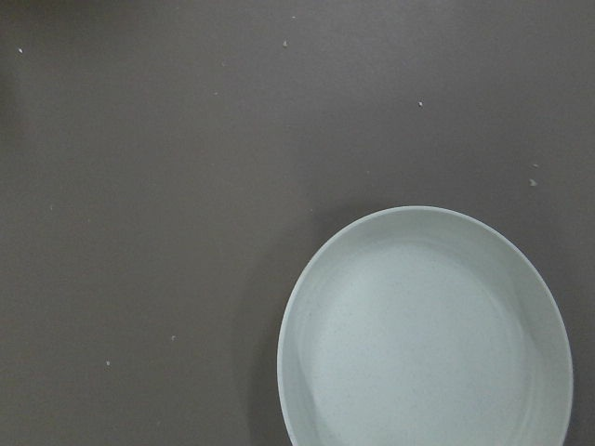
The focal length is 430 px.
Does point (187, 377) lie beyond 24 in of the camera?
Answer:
Nope.
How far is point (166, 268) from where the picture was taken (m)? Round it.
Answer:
0.28 m.
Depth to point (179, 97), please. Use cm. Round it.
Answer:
About 31 cm.
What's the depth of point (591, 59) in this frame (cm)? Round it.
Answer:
39 cm from the camera.
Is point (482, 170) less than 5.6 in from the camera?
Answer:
Nope.
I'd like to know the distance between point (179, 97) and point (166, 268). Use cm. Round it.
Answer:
Looks like 12 cm.
